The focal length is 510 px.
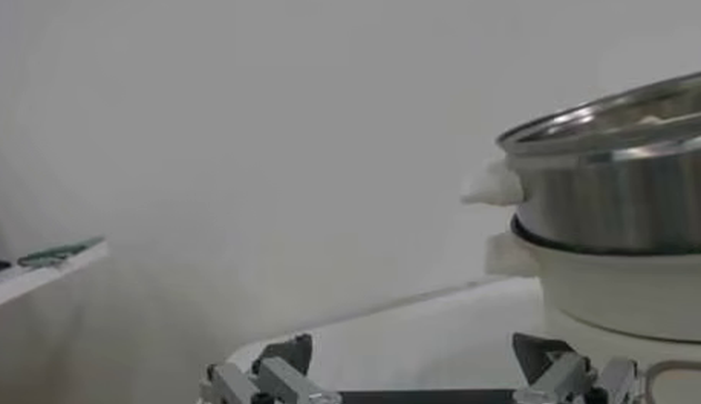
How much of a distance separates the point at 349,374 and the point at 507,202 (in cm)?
30.0

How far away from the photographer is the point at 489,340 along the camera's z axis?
0.538 metres

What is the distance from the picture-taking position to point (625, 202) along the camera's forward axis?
274 mm

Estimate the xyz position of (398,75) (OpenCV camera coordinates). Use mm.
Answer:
(66, -168, 682)

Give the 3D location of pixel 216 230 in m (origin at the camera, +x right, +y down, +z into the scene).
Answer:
(-0.196, 0.043, 0.759)

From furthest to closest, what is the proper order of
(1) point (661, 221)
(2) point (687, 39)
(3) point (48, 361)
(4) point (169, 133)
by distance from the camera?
(3) point (48, 361) → (4) point (169, 133) → (2) point (687, 39) → (1) point (661, 221)

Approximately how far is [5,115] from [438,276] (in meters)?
0.676

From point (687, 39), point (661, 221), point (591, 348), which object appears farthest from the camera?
point (687, 39)

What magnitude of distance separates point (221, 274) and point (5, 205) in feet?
1.148

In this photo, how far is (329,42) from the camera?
0.689 m

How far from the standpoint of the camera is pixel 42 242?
80.5cm

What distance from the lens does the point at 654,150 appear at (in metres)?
0.256

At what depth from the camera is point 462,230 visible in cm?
70.4

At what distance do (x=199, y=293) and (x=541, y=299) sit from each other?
0.498 meters

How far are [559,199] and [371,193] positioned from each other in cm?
41.2

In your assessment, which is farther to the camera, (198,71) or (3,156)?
(3,156)

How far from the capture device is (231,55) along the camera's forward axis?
0.712 metres

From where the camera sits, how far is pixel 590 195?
0.961 feet

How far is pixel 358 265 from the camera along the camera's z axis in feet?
2.415

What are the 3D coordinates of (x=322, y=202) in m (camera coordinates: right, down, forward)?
(-0.039, 0.002, 0.728)

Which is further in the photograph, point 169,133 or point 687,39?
point 169,133

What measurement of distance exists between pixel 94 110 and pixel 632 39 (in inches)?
29.19

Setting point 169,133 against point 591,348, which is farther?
point 169,133
